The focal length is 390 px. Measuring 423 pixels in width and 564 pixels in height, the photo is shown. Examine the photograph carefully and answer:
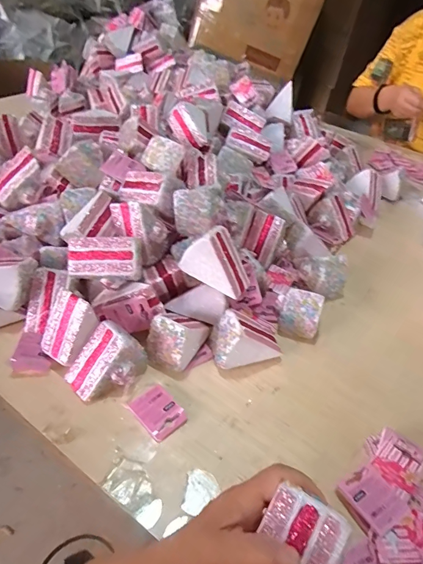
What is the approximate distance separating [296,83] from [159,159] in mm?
2348

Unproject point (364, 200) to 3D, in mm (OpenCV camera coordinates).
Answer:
(296, -157, 754)

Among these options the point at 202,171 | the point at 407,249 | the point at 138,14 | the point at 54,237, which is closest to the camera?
the point at 54,237

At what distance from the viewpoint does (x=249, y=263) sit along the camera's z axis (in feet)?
1.837

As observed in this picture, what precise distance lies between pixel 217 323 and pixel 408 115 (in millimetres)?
940

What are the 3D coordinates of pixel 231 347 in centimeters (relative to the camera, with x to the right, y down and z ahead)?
(2.4, 8.1, 47.6)

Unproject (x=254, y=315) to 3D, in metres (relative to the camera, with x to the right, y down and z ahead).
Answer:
(0.064, 0.051, 0.575)

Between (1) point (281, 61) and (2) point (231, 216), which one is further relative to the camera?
(1) point (281, 61)

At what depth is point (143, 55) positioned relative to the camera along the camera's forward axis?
1.101 m

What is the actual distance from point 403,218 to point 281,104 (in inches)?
14.57

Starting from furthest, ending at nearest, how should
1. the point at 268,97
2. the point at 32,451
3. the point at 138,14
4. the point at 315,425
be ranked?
the point at 138,14 > the point at 32,451 > the point at 268,97 > the point at 315,425

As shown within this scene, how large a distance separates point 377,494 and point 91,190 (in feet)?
1.692

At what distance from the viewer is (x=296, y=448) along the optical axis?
433 millimetres

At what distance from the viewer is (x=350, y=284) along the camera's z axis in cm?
65.0

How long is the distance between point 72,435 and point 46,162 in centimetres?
45.0

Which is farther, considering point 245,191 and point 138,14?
point 138,14

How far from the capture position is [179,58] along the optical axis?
1146 mm

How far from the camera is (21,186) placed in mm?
578

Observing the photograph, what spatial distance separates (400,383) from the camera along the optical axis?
507mm

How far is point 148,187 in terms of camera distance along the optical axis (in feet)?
1.855

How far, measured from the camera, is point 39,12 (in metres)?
2.181

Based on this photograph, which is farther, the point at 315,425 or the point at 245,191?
the point at 245,191

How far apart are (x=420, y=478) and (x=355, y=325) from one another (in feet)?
0.753
